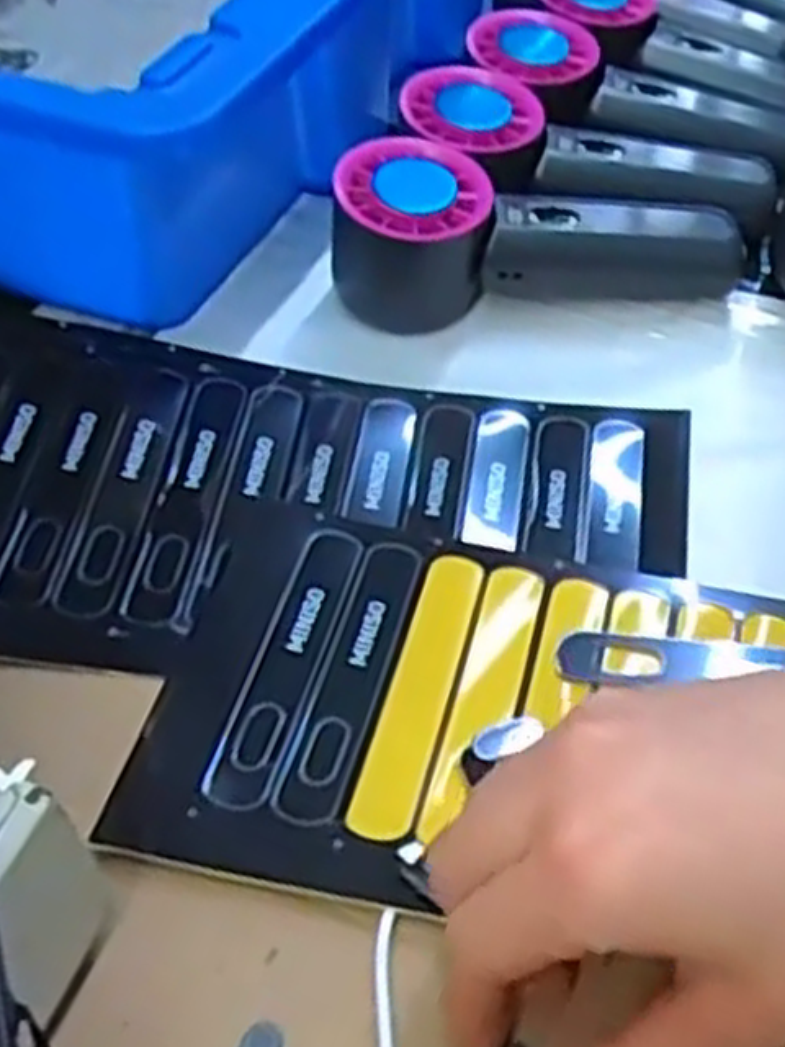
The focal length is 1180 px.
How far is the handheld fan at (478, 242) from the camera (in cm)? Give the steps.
Edge pixels: (332, 237), (741, 237)
Real span ≈ 16.4 cm
Span in pixels = 741 − 332 = 409 px
Depth = focal length × real span / span in pixels = 1180 × 16.4 / 409 = 47.3 cm
